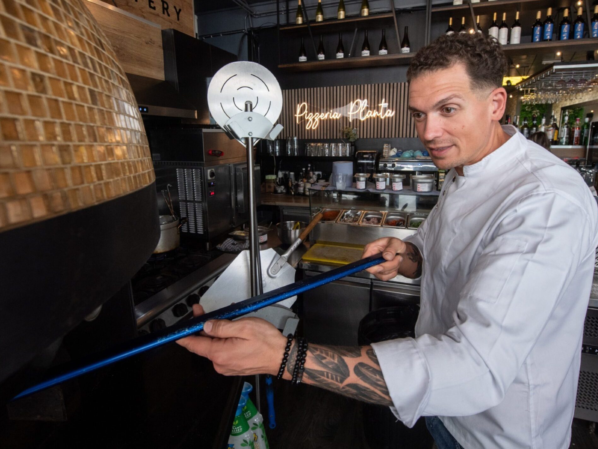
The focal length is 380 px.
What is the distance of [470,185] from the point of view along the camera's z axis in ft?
4.87

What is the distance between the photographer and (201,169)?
10.5 feet

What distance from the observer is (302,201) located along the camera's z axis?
546 cm

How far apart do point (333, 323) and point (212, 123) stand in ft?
8.18

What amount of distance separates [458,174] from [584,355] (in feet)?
5.71

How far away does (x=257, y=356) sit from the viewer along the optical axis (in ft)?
2.81

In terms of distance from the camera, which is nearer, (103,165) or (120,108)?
(103,165)

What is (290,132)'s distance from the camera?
21.5ft

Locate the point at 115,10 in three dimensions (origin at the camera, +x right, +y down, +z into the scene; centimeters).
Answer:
(-91, -106, 181)

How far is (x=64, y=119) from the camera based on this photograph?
0.22 metres

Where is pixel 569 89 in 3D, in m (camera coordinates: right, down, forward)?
(3.27, -1.65, 4.86)

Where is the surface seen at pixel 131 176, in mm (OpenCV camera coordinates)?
(-141, -40, 308)

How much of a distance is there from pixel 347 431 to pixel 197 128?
2.66 metres

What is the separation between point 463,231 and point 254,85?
2.95 ft

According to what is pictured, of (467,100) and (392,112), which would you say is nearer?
(467,100)

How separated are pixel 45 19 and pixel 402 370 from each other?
878 mm

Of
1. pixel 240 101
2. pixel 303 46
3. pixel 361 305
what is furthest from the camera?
pixel 303 46

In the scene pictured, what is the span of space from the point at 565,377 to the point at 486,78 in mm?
1068

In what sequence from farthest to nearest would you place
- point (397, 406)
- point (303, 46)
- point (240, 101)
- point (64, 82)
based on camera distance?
point (303, 46) → point (240, 101) → point (397, 406) → point (64, 82)

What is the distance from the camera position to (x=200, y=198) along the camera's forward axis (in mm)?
3223

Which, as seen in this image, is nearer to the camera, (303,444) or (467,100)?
(467,100)

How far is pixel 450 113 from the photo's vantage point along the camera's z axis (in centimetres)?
145

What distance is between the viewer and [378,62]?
223 inches
